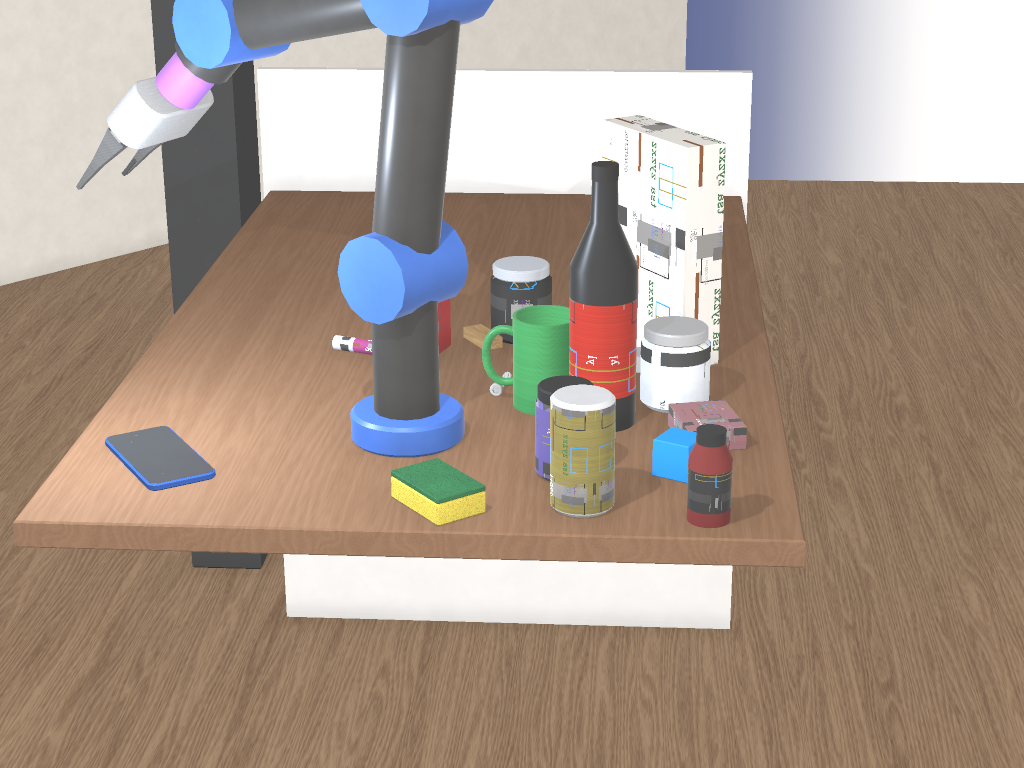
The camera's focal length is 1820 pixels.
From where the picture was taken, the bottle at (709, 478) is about 1.80 m away.
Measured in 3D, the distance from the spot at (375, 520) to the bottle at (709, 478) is 0.34 m.
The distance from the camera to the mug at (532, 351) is 2.09 m.
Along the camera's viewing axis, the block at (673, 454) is 1.92 m out.
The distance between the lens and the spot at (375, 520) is 1.84 m.
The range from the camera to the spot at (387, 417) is 2.01 m.
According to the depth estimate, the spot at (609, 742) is 2.97 m from the camera.
